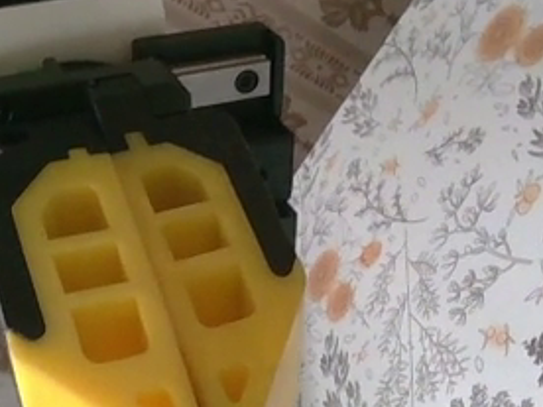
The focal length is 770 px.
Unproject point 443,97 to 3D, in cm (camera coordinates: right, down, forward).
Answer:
(11.5, -7.1, 52.2)

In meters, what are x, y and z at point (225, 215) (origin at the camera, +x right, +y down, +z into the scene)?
(-0.009, 0.002, 0.141)

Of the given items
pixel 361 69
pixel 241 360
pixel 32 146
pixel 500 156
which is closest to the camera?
pixel 241 360

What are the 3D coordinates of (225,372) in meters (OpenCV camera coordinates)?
(-0.008, 0.028, 0.125)

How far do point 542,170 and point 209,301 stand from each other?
31.2cm

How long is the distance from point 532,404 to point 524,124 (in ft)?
0.541

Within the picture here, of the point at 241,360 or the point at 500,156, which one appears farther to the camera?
the point at 500,156

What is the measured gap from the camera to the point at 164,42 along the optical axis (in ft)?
0.568

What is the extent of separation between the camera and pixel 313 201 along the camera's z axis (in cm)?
62.4

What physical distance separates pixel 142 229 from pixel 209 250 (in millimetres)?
13

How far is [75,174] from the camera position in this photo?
0.462 feet

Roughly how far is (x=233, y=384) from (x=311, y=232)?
0.480 meters

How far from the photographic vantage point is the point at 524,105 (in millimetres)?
444

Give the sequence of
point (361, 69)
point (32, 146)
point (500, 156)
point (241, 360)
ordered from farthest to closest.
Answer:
point (361, 69) → point (500, 156) → point (32, 146) → point (241, 360)

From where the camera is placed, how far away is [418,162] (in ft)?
1.683

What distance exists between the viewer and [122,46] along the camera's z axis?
0.171 meters

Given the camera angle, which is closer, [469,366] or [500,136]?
[469,366]

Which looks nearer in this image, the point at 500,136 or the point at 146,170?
the point at 146,170

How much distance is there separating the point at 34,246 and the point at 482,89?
15.89 inches

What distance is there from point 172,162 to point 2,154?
0.032 meters

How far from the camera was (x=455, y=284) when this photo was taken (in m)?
0.426

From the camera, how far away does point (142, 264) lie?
0.429 feet

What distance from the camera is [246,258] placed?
0.137 m
